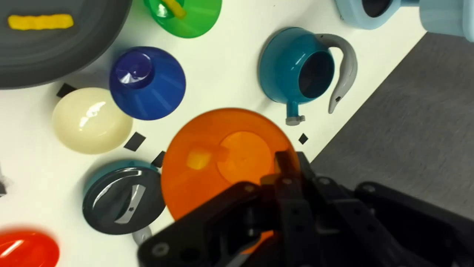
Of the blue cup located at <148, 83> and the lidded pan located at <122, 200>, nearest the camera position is the blue cup.
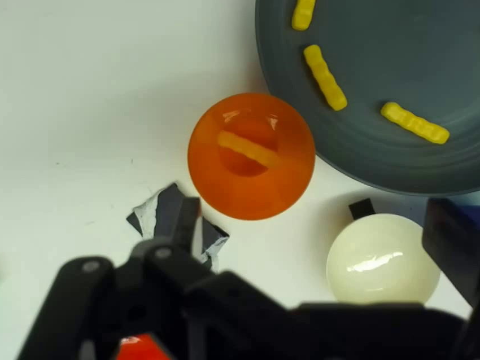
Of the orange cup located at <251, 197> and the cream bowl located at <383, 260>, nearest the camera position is the orange cup.
